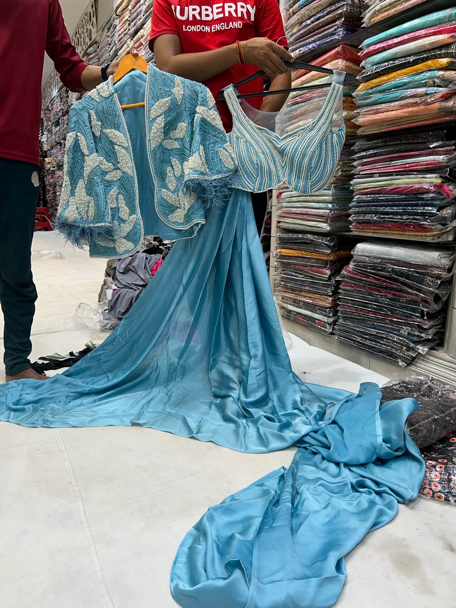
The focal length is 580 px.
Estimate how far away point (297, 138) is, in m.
1.718
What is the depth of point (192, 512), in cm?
134.4
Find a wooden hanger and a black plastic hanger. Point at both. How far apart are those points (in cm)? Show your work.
Wooden hanger: pixel (129, 67), depth ≈ 167.4 cm
Black plastic hanger: pixel (278, 92), depth ≈ 173.5 cm
Difference in the image plane ≈ 43.8 cm
Depth difference = 173.5 − 167.4 = 6.1 cm
Straight-line distance = √(difference in the image plane² + depth difference²) = √(43.8² + 6.1²) = 44.2 cm
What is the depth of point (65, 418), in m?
1.694
